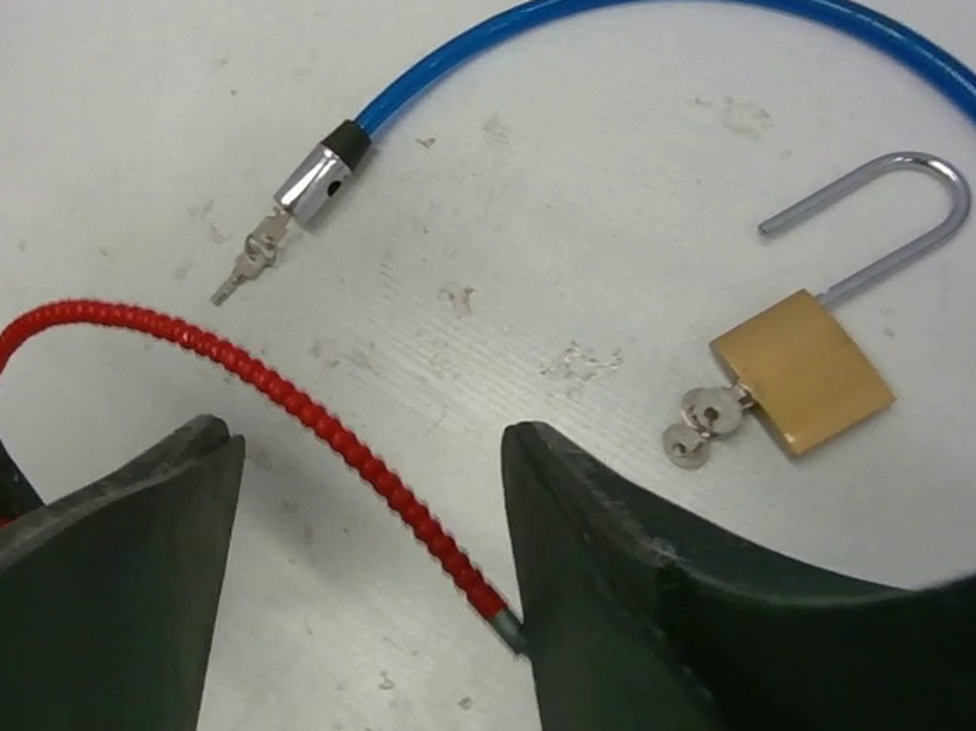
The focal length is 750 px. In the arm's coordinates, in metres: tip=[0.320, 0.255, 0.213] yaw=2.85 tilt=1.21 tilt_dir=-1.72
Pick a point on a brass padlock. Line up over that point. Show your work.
Brass padlock: at (802, 374)
Spot straight below the gripper: (538, 519)
Offset right in the picture ≈ 0.112 m
Offset up in the picture ≈ 0.052 m
Picture right, in the arm's axes = (cos(yaw), sin(yaw)) = (cos(2.85), sin(2.85)) = (-0.958, 0.287)
Picture up, in the arm's axes = (-sin(yaw), cos(yaw)) = (-0.287, -0.958)
Move = offset right × picture right + offset up × picture up = 0.112 × (-0.958, 0.287) + 0.052 × (-0.287, -0.958) = (-0.122, -0.018) m
New position = tip + move = (0.320, 0.255) + (-0.122, -0.018) = (0.198, 0.237) m
Length of the move = √((-0.122)² + (-0.018)²) = 0.123 m
Lined up to begin with (within 0.02 m)? 0.123 ≥ 0.02, so no
